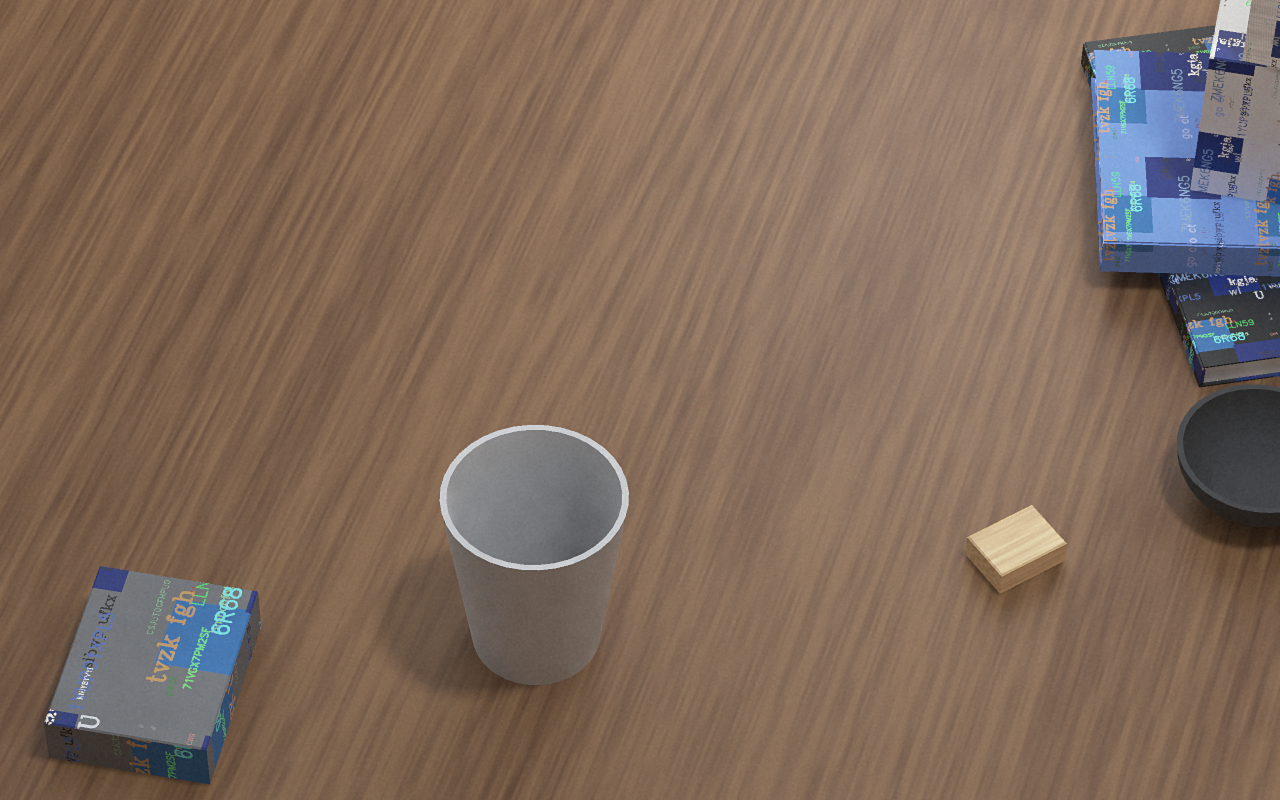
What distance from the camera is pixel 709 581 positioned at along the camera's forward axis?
2148 mm

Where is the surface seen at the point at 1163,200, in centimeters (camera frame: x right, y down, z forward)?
(26.5, -10.1, 226.6)

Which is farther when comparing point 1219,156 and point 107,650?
point 1219,156

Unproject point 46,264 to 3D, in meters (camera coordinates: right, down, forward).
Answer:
(-0.302, -0.069, 2.280)

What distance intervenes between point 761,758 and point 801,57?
46.4cm

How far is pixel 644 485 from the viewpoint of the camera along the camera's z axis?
218.7 cm

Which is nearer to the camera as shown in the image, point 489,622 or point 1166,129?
point 489,622

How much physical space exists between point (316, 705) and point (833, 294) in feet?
1.19

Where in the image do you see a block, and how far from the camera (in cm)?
[1016,549], 214.4 cm

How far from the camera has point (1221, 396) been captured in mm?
2189

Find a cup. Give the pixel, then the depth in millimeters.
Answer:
(535, 522), 2115 millimeters

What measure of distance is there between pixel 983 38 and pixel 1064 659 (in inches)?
16.51

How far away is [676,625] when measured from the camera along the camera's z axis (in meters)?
2.13

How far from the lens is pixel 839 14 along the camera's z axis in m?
2.40

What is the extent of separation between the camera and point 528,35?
239.3 cm

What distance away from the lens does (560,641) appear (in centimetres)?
207.7

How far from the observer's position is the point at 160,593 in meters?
2.10

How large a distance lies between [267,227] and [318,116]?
8.3 cm
